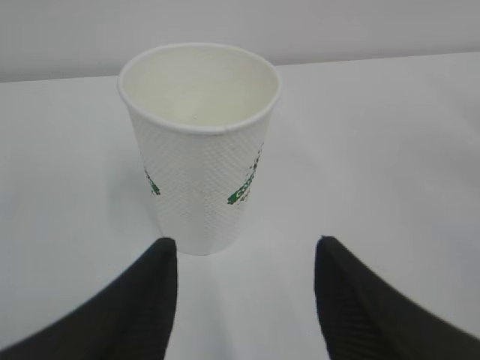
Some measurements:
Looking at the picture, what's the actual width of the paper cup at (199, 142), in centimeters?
7.1

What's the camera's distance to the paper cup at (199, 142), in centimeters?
16.4

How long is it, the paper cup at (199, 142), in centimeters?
11.1

